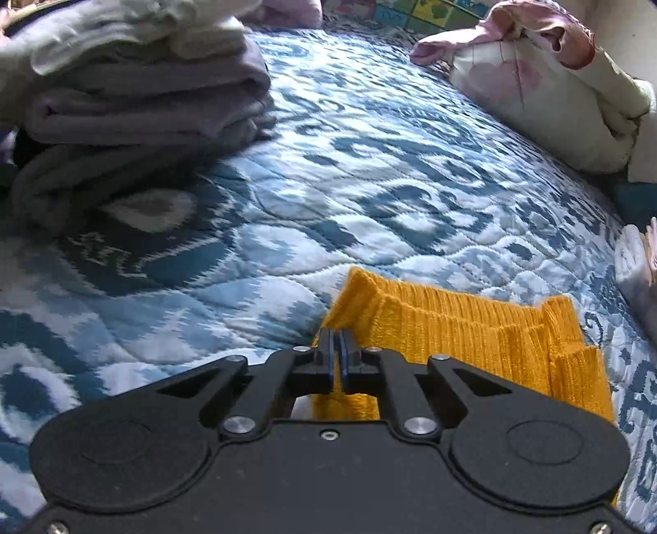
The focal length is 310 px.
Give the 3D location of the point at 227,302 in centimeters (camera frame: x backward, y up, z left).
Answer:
(-15.5, -2.0, 5.5)

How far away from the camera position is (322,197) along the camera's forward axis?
9.02 inches

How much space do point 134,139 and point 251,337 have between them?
14.6 cm

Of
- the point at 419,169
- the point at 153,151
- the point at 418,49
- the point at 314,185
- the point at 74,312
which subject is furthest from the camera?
the point at 418,49

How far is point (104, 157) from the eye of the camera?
0.488 feet

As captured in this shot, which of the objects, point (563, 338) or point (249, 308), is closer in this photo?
point (249, 308)

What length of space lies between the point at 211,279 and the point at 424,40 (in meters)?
1.01

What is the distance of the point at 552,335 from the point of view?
184 mm

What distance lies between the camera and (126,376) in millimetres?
114

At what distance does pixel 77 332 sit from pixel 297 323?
12.3 centimetres

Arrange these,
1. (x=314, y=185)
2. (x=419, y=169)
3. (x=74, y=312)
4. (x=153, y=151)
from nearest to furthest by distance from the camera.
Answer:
(x=74, y=312) → (x=153, y=151) → (x=314, y=185) → (x=419, y=169)

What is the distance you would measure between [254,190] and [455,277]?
162 mm

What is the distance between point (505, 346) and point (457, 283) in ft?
0.20

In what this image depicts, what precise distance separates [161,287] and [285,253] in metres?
0.08

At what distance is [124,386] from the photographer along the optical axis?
4.35 inches

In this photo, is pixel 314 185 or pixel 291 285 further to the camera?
pixel 314 185

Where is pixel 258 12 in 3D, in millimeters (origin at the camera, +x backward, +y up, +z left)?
(-680, 774, 224)

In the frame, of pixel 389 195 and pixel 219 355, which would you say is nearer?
pixel 219 355

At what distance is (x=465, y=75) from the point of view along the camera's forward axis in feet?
2.21

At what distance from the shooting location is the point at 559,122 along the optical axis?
1.718 ft

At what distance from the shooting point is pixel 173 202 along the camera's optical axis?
189 millimetres

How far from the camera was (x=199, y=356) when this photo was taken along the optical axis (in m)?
0.13

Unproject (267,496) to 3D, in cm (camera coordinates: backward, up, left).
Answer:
(-4.1, -4.0, 1.1)
